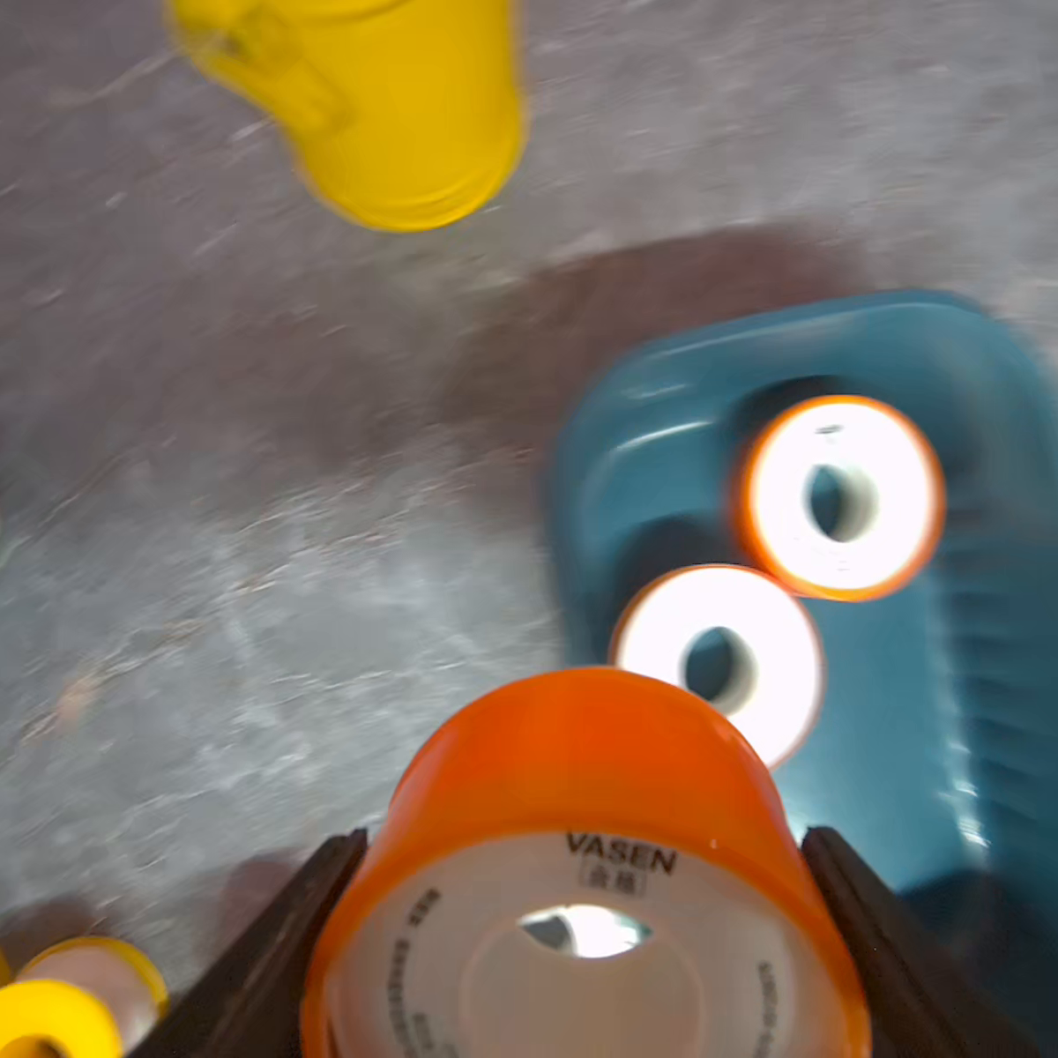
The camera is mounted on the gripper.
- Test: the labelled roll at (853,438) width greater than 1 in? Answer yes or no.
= yes
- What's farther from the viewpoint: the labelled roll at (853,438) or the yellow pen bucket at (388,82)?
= labelled roll
